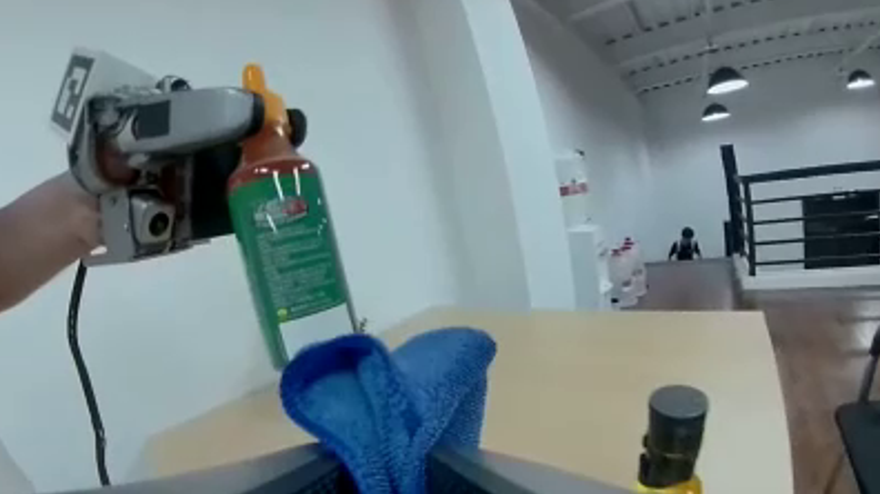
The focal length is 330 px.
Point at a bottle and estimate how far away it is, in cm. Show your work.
Position in the image: (278, 192)
Edge pixels: (233, 224), (326, 201)
Size in the image = sqrt((326 - 233)**2 + (224 - 201)**2) = 96 px
Physical size ~ 4.8 cm
Depth = focal length * physical size / size in the image = 330 * 4.8 / 96 = 16.5 cm
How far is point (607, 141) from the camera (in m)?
3.126
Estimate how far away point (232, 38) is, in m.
0.807
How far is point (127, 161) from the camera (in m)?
0.174
